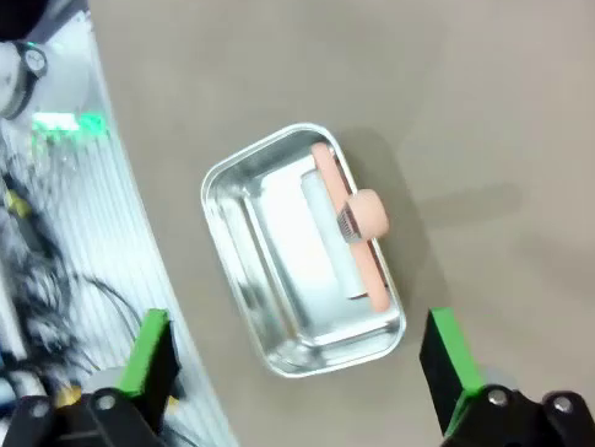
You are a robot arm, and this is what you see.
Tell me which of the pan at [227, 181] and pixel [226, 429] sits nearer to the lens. the pan at [227, 181]
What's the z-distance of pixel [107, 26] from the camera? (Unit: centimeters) 47.5 cm
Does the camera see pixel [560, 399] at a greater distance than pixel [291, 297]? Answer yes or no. no
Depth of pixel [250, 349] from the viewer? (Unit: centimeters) 43.2 cm
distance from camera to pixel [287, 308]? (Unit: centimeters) 40.4 cm
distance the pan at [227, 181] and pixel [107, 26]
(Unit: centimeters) 28.2 cm
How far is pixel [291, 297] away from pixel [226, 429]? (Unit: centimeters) 36.3 cm
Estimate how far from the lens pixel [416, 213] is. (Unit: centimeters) 35.7 cm
